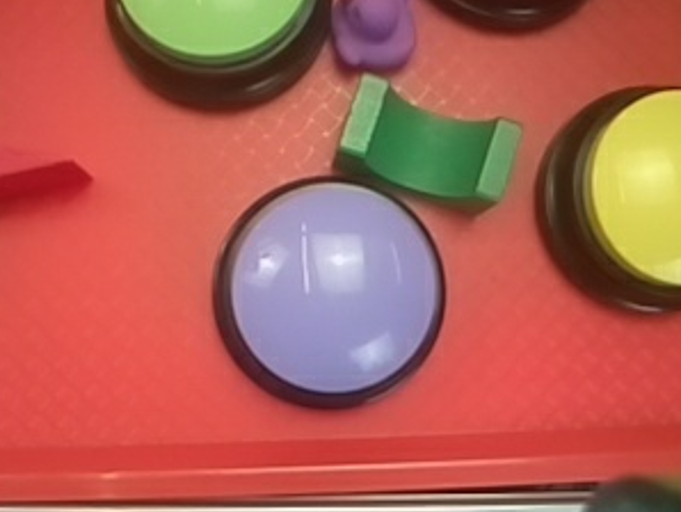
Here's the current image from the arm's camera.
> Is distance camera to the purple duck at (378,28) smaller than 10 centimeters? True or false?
False.
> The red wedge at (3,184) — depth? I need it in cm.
27.4 centimeters.
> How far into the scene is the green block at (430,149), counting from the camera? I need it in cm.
29.2 centimeters.
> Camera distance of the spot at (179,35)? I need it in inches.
10.8 inches.
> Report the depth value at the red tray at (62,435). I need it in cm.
28.3 centimeters.
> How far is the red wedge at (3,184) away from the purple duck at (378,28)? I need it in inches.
6.0 inches.
